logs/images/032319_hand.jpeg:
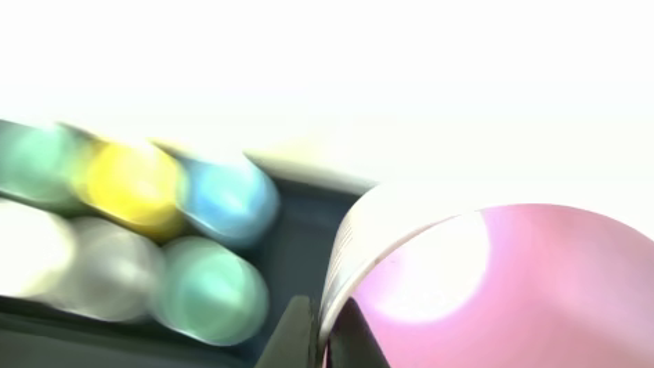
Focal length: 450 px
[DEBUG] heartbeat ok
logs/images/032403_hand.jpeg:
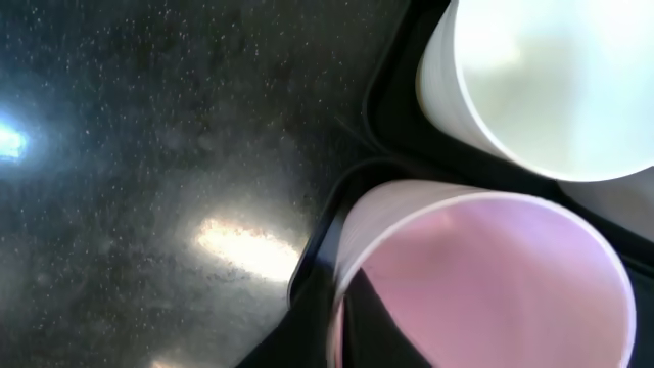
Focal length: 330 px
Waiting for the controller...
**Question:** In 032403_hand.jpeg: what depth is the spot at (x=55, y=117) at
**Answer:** 17.8 cm.

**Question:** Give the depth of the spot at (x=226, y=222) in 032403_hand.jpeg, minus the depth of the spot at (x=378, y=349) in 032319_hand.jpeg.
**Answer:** 10.3 cm.

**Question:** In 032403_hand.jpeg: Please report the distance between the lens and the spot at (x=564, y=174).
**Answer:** 8.8 cm.

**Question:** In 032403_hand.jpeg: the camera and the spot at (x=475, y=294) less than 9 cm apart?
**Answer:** No.

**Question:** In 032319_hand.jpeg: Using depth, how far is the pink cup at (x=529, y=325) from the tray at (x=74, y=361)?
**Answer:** 39.5 cm.

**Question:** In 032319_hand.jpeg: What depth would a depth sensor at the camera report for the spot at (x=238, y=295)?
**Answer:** 36.5 cm.

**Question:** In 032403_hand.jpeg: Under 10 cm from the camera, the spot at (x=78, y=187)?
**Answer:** No.

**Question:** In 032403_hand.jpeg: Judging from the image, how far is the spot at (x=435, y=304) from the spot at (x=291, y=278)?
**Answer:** 8.1 cm.

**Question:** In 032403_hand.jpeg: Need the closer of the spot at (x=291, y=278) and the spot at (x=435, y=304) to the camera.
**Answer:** The spot at (x=435, y=304).

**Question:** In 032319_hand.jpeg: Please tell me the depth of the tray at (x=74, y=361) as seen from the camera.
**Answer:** 38.0 cm.

